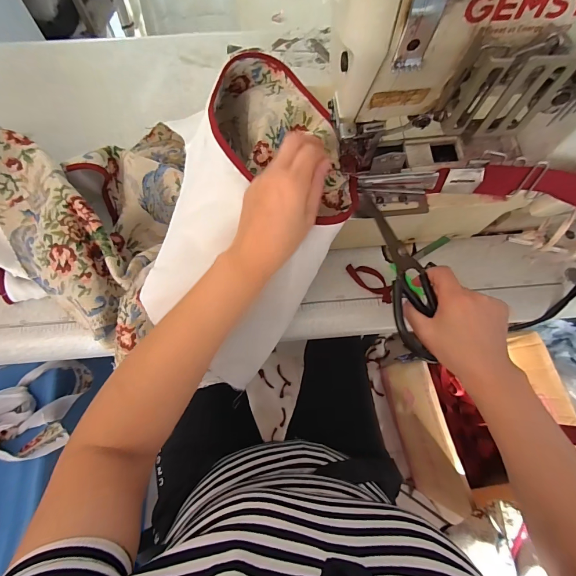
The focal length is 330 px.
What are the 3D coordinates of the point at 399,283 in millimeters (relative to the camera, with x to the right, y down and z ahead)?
(116, -4, 350)

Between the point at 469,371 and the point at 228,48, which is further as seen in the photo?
the point at 228,48

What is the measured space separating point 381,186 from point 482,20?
0.171m

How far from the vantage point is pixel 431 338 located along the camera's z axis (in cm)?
33.6

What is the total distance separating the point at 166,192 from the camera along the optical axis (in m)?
0.438

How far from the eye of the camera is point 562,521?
0.284 meters

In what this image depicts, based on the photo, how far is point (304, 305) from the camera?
0.436 meters

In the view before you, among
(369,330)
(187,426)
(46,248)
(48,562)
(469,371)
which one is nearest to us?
(48,562)

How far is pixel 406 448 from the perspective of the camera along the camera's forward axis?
1013mm

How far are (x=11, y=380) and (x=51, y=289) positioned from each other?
361 mm

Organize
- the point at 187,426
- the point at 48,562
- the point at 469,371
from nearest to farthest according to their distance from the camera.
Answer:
the point at 48,562 → the point at 469,371 → the point at 187,426

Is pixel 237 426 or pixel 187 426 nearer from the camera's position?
pixel 187 426

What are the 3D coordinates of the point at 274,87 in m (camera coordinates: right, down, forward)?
(-0.019, -0.245, 0.416)

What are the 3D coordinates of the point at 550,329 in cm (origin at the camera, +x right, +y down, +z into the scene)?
(83.1, 13.4, 108.4)

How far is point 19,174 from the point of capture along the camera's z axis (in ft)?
1.214

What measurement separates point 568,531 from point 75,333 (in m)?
0.545

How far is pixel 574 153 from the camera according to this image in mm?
353

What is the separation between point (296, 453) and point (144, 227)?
14.35 inches

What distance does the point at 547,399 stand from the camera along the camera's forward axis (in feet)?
2.781

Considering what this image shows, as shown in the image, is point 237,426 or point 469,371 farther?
point 237,426

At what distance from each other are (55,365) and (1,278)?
0.858 feet

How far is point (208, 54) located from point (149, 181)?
0.892 feet

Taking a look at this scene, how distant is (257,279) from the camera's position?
0.967 feet
